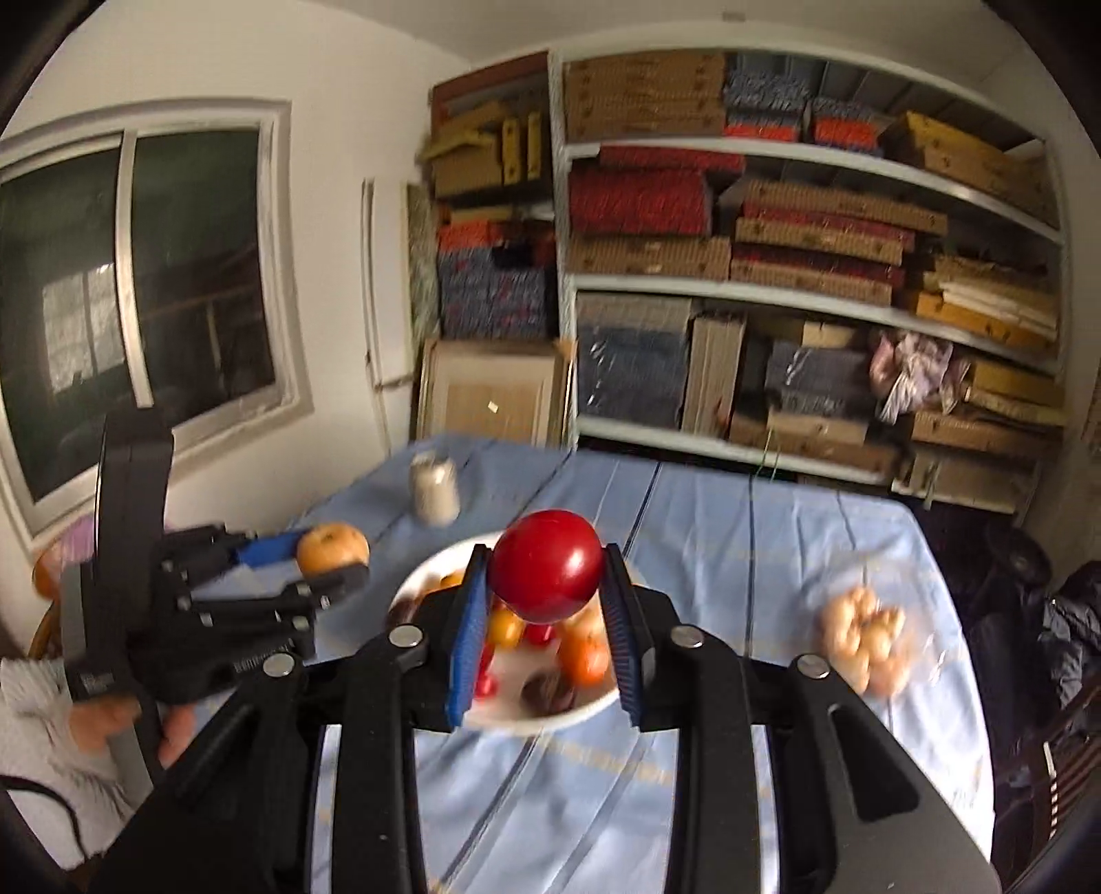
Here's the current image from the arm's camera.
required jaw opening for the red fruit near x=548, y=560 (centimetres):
3.0
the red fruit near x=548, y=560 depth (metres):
0.102
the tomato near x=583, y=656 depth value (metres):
0.316
